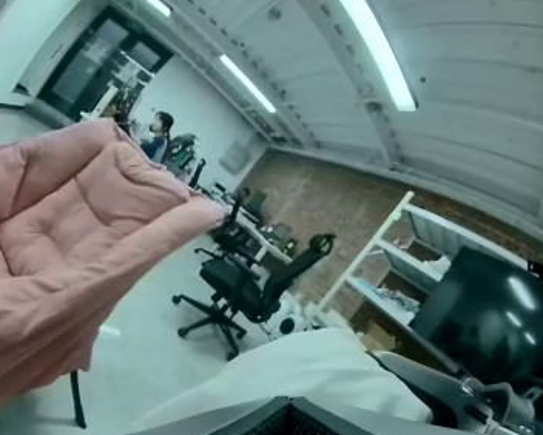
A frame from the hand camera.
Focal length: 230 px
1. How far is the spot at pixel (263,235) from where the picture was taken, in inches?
137.2 inches
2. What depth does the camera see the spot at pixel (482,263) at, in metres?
1.217 metres
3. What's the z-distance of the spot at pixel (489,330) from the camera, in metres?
0.945 metres
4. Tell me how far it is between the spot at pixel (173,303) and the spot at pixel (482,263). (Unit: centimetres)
227.4 centimetres
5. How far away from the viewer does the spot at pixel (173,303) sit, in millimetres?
1671 millimetres
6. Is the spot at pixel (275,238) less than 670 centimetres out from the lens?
yep
